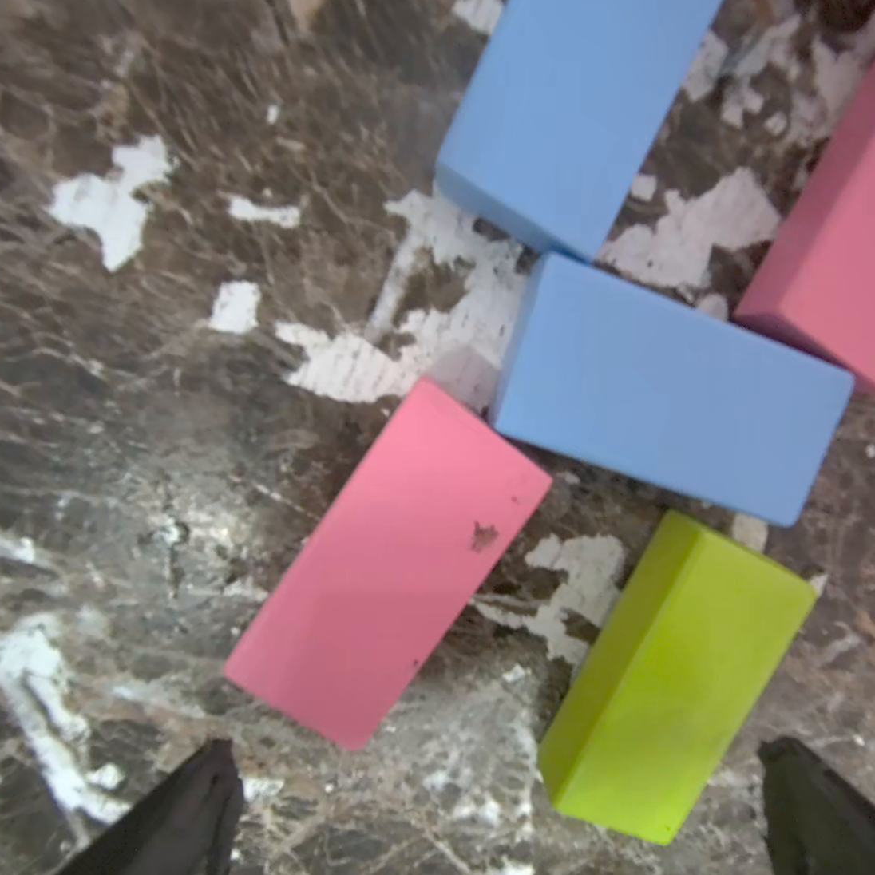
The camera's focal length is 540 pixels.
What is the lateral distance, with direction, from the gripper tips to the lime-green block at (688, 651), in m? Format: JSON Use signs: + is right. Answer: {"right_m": 0.036}
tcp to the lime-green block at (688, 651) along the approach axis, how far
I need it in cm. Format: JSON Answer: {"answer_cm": 1.6}
